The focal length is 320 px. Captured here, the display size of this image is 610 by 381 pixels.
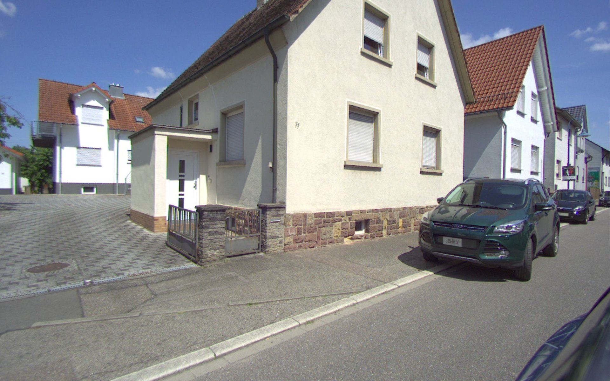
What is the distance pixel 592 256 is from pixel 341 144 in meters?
6.00

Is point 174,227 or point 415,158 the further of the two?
point 415,158

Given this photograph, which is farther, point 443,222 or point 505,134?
point 505,134

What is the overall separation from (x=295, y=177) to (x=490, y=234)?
3645 mm

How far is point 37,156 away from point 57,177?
15.4 meters

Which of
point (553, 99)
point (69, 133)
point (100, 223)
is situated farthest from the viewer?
point (69, 133)

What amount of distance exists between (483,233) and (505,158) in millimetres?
11947

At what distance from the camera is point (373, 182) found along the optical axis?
8.41 meters

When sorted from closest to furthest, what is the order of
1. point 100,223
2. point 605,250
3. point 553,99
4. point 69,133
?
1. point 605,250
2. point 100,223
3. point 553,99
4. point 69,133

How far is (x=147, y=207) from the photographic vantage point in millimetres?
8524

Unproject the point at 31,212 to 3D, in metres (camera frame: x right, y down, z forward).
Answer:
(-9.76, 0.90, 11.41)

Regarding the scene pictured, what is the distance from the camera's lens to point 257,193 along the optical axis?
740cm

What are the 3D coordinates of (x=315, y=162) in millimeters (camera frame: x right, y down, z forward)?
(312, -535, 7039)

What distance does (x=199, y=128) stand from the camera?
9942 mm

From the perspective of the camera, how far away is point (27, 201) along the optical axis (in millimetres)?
15397

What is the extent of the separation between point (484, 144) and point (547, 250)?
9.46 m

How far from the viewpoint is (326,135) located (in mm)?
7227

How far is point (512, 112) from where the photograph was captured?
50.4 feet

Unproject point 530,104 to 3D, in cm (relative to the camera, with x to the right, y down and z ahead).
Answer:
(1243, -430, 1710)

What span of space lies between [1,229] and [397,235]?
10478 mm

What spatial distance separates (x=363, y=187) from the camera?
8.12 m

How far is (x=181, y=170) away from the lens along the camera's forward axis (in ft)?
29.8

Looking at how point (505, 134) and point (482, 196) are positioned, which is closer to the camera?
point (482, 196)
